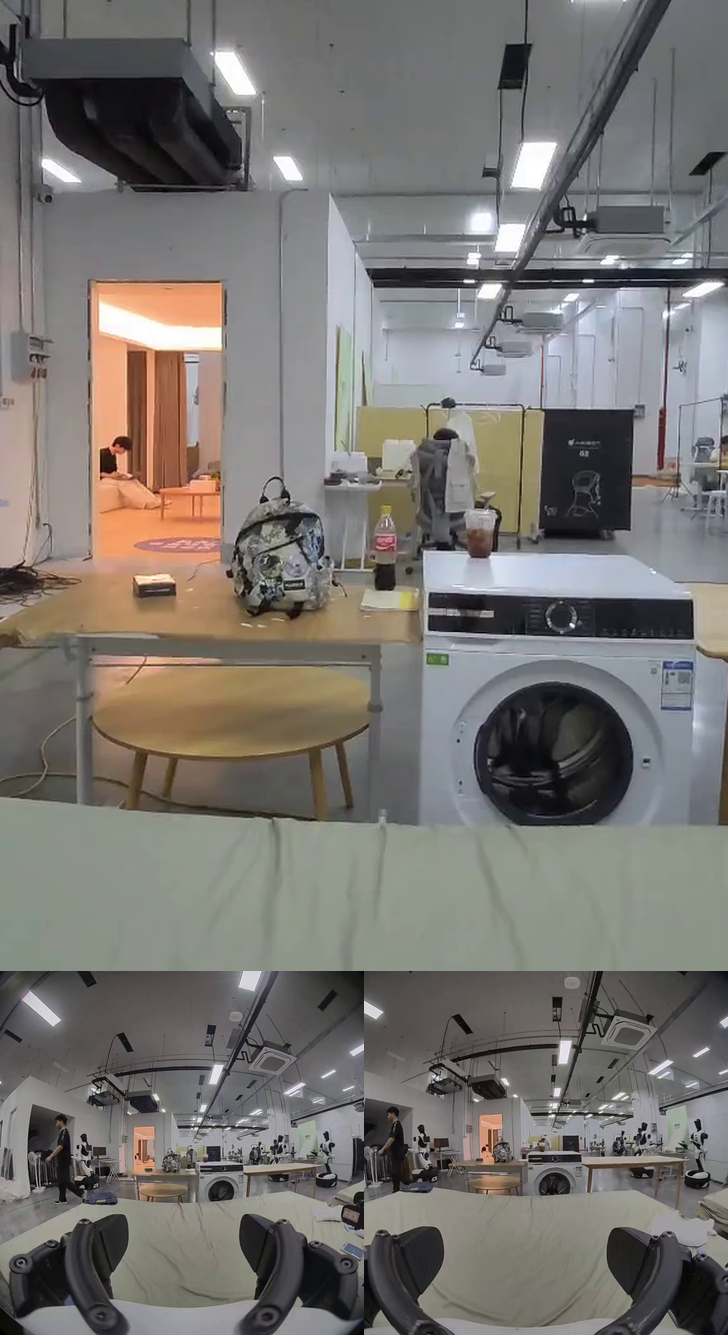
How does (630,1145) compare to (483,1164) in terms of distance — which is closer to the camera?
(483,1164)

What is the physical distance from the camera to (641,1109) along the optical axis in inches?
227.92

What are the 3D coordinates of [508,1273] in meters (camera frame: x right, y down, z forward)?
(-0.101, 0.370, 0.357)

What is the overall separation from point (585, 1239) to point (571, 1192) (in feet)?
3.702

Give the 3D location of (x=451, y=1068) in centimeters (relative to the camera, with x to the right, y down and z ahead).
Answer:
(-283.9, -268.3, 359.9)

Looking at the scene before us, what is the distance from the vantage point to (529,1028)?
4427 millimetres

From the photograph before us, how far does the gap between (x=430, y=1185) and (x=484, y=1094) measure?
5719 millimetres

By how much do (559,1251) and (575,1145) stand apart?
792.3 centimetres

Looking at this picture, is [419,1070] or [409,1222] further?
[419,1070]

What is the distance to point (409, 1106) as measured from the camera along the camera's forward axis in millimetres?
3445

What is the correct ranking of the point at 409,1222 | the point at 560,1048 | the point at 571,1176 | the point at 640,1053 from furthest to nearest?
the point at 640,1053 > the point at 560,1048 > the point at 571,1176 > the point at 409,1222

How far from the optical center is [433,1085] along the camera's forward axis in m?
4.460

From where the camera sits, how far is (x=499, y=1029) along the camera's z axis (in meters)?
4.249

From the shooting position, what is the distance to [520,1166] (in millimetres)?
1712

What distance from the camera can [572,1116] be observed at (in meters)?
8.363

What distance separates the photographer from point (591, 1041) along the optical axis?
526.2cm

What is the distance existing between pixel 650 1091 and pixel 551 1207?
7498 mm

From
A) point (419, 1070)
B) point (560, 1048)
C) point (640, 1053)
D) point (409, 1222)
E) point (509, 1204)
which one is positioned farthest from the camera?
point (419, 1070)

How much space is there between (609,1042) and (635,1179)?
12.216 feet

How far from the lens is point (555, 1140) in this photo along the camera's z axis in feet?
26.984

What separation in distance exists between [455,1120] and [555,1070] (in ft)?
19.924

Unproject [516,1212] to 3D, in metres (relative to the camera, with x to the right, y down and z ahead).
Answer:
(-0.159, 0.338, 0.805)
